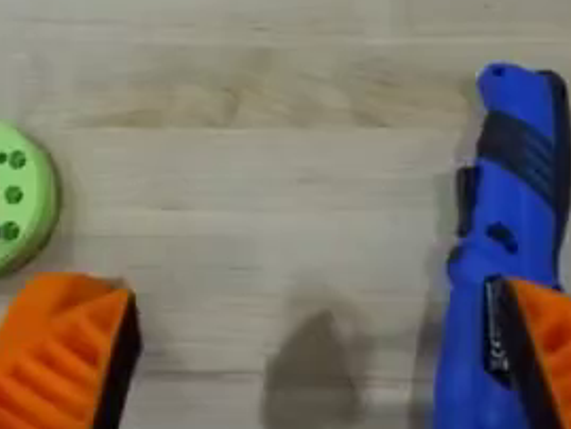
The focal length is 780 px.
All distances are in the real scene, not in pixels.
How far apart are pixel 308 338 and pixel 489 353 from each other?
97mm

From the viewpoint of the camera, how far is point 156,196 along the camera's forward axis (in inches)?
16.66

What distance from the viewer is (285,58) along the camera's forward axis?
430mm

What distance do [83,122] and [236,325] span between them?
14.3 cm

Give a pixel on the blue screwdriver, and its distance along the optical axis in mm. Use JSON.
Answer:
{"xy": [474, 396], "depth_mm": 340}

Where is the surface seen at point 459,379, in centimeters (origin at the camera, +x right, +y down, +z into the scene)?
(7.8, 7.4, 34.5)

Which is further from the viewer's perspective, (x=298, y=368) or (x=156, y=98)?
(x=156, y=98)

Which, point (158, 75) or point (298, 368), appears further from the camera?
point (158, 75)

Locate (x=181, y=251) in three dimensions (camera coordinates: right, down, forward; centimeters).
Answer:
(-5.5, 2.0, 41.5)

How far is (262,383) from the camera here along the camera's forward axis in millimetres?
396

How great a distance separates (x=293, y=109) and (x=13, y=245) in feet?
0.536

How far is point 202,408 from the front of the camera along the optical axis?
39.7 centimetres

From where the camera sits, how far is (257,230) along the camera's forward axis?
16.25 inches

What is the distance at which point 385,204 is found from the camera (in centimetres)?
40.8

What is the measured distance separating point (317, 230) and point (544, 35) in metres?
0.160

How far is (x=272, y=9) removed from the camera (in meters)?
0.437

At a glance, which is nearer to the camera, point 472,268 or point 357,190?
point 472,268

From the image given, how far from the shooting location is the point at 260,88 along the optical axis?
42.9cm
